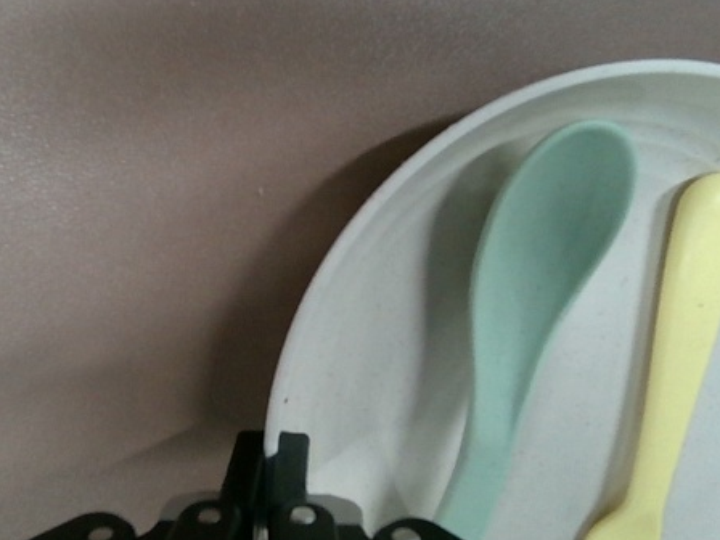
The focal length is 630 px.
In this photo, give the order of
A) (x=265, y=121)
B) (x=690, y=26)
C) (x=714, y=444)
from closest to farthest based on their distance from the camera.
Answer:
(x=265, y=121) → (x=690, y=26) → (x=714, y=444)

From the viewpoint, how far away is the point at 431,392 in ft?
0.579

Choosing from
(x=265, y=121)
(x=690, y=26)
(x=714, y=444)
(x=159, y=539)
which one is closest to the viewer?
(x=159, y=539)

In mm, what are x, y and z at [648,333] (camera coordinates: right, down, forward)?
(84, 19, 190)

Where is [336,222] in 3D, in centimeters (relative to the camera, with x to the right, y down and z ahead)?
(-0.6, -1.2, 16.2)

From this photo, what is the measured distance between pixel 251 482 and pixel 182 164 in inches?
2.98

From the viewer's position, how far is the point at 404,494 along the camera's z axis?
0.180m

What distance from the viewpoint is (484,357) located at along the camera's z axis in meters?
0.161

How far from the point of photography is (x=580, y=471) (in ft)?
0.650

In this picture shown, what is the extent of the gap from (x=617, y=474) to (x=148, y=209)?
16.1cm

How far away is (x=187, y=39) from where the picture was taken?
14.1 cm

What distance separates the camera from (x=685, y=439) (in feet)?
0.675

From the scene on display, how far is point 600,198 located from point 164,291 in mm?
112

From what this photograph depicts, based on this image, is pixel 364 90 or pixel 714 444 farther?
pixel 714 444

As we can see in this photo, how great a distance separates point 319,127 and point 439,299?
5.5 centimetres

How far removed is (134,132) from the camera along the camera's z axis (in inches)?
5.62

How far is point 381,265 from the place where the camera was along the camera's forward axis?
15.9 cm

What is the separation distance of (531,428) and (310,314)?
0.281 ft

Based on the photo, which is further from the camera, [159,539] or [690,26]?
[690,26]

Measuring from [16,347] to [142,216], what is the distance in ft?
0.149

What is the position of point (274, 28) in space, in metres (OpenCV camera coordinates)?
(-0.021, -0.058, 0.146)

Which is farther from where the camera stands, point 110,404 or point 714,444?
point 714,444

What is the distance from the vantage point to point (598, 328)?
0.186m
